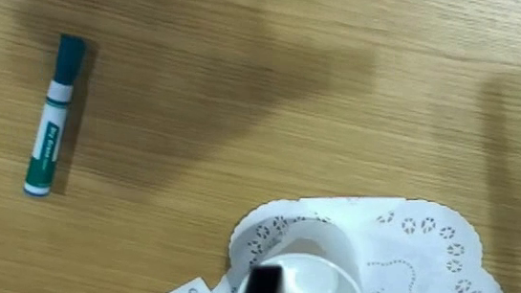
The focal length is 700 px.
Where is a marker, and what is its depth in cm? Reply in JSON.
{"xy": [72, 46], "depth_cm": 52.5}
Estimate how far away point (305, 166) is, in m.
0.57
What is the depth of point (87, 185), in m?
0.58
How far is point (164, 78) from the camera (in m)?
0.54
